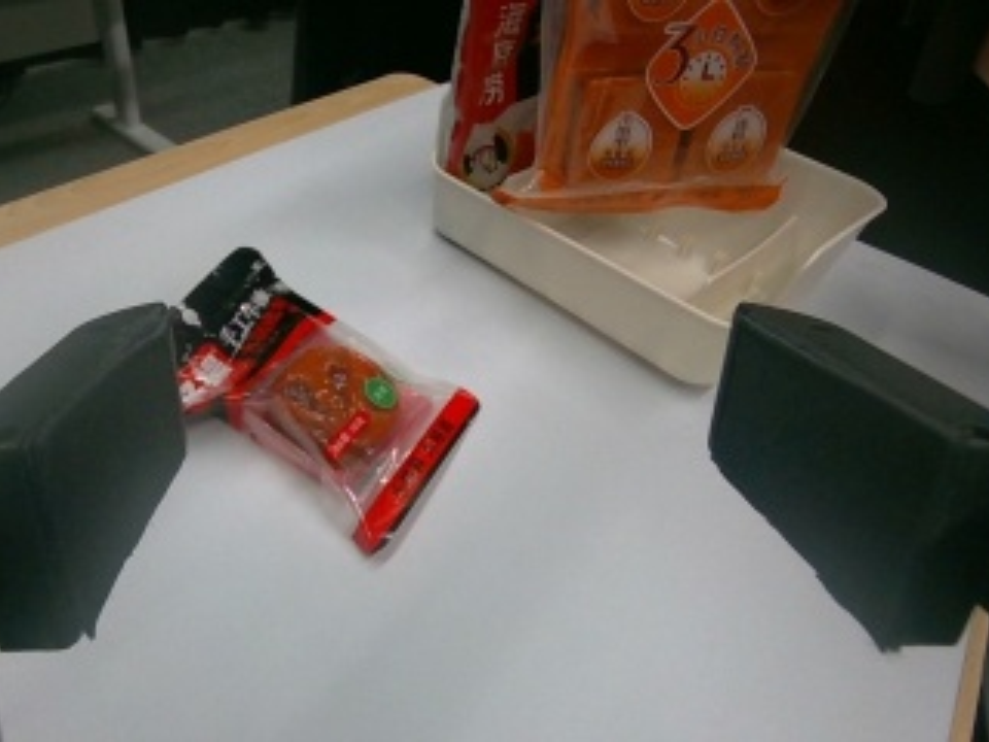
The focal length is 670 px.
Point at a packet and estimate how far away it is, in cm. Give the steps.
Pixel: (279, 372)
Opposite edges: (184, 316), (429, 479)
Span in the image = sqrt((429 - 184)**2 + (479 - 316)**2) = 294 px
Physical span ~ 14.1 cm
Depth = focal length * physical span / span in the image = 670 * 14.1 / 294 = 32.1 cm
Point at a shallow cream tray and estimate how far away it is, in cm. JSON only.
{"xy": [579, 264], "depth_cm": 37.3}
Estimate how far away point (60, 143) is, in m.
1.788
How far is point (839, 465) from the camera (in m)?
0.078
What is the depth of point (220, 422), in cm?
32.2
